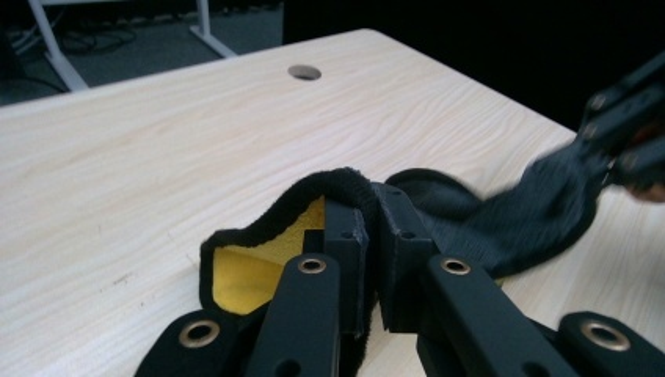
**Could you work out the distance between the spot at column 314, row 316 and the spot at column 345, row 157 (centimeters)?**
32.2

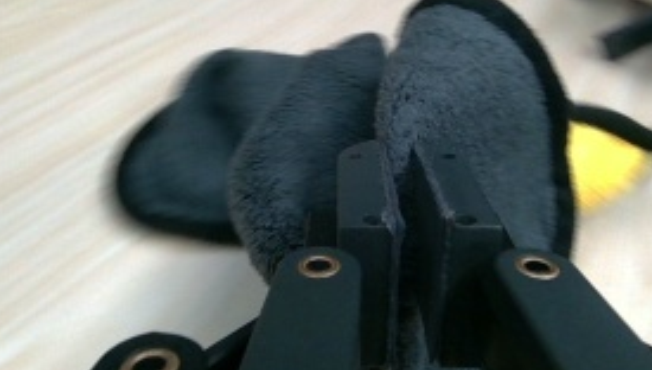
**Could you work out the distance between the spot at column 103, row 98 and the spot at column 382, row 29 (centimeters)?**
17.7

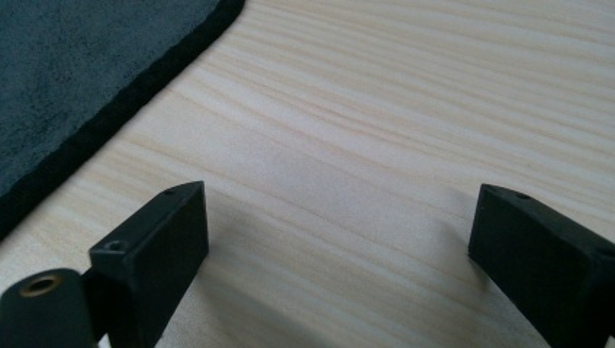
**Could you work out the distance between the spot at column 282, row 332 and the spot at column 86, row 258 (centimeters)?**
6.6

